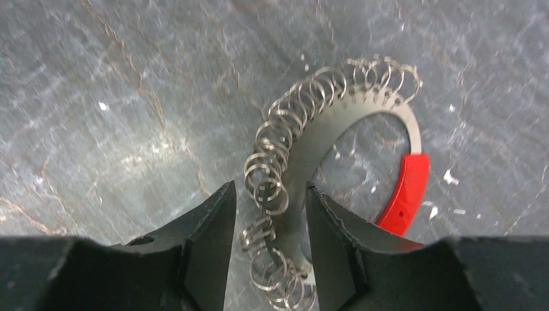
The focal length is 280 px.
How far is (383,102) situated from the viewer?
0.182 metres

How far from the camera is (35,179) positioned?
0.169 metres

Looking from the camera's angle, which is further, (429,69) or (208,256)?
(429,69)

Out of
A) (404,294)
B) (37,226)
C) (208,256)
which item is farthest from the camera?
(37,226)

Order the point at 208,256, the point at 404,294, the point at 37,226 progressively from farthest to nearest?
the point at 37,226 > the point at 208,256 > the point at 404,294

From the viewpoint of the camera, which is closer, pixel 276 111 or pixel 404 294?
pixel 404 294

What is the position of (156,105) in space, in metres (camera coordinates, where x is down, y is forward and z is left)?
(-0.032, 0.176, 0.073)

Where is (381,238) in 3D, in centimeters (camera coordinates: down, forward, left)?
(2.3, 7.7, -3.0)

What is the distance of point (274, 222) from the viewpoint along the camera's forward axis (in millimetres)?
173

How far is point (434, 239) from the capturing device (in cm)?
17.7

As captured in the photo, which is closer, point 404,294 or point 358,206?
point 404,294

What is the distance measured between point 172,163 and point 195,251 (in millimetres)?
116

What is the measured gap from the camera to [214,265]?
0.087 meters

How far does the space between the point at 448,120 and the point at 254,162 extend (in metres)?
0.131

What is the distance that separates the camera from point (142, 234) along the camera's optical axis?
0.170m

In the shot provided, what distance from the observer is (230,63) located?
180 millimetres

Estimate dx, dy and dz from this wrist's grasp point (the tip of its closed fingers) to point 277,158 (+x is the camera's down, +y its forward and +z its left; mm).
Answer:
(-16, 26, -4)

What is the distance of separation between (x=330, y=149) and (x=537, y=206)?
0.464ft

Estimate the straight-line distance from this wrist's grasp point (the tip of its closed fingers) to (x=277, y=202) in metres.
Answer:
0.027

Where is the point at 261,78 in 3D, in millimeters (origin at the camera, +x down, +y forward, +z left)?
(-50, 180, 8)

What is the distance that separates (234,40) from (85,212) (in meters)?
0.142

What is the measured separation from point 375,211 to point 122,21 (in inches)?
7.97

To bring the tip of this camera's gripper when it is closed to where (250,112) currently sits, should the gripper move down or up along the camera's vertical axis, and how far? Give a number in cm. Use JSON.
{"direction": "up", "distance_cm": 4.5}

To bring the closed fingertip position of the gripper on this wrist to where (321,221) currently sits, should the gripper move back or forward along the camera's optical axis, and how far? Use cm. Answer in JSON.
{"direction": "back", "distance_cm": 5.1}

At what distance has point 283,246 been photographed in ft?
0.566

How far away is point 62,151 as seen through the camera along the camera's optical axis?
0.171 meters

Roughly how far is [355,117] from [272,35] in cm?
7.6
